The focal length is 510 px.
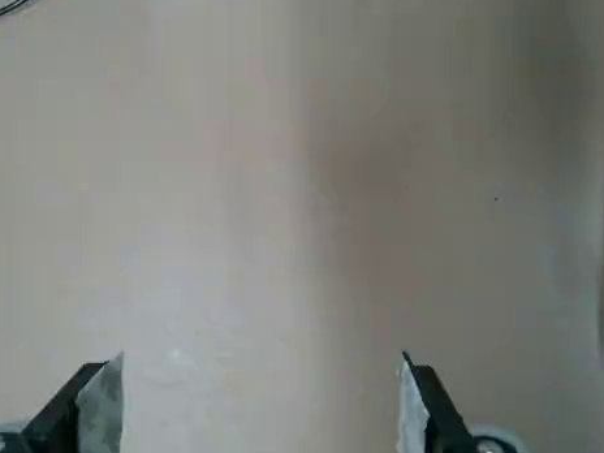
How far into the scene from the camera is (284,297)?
0.504 meters

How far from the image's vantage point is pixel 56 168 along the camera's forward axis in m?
0.488

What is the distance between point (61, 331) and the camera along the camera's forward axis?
49.9cm

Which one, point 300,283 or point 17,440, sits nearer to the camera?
point 17,440

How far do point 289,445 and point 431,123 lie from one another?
352mm

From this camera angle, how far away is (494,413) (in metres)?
0.518

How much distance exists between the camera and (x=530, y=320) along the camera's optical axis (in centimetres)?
51.2

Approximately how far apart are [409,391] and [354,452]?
1.395ft

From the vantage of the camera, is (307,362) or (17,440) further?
(307,362)

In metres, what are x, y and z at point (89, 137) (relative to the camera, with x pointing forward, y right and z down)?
(0.487, -0.209, -0.088)

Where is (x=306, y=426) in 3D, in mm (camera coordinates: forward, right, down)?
(514, 4, 201)

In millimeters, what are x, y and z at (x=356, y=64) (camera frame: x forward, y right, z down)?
(490, 53, -159)

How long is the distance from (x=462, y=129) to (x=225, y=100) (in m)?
0.234

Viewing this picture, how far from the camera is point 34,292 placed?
49.6 cm

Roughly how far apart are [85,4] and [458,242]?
435 mm

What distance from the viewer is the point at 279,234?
1.638 ft

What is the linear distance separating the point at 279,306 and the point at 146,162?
193 mm

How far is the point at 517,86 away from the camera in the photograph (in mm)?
496

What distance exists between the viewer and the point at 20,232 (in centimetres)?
49.1

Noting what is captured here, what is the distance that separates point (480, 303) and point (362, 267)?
12.4 centimetres
